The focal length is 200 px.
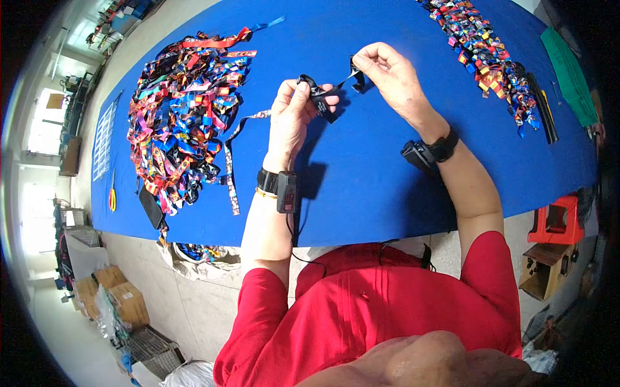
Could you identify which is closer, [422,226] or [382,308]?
[382,308]

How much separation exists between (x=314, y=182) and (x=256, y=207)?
0.413ft

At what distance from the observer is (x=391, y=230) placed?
1.223 feet

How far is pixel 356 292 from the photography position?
0.25m

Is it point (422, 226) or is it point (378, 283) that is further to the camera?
point (422, 226)

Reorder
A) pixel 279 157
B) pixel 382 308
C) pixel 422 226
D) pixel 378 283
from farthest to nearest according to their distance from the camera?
1. pixel 422 226
2. pixel 279 157
3. pixel 378 283
4. pixel 382 308

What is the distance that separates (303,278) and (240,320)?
10.15 inches

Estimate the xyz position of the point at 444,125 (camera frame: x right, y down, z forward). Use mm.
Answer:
(199, -93, 229)

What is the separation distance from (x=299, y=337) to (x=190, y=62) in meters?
0.70

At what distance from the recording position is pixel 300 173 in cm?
40.3

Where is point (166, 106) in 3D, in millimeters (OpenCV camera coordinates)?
(-376, -220, 396)

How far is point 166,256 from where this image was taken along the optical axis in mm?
886

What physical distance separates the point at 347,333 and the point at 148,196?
683 mm

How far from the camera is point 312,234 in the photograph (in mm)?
398

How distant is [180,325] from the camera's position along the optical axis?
1.42 meters

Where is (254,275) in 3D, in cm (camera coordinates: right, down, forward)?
(-9.2, 15.0, 31.2)

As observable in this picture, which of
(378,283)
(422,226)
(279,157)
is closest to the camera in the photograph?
(378,283)

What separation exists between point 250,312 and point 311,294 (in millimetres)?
96

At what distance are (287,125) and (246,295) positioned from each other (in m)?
0.28

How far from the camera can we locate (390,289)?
244mm

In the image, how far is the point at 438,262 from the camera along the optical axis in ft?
3.11

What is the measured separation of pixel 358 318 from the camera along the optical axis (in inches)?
8.24
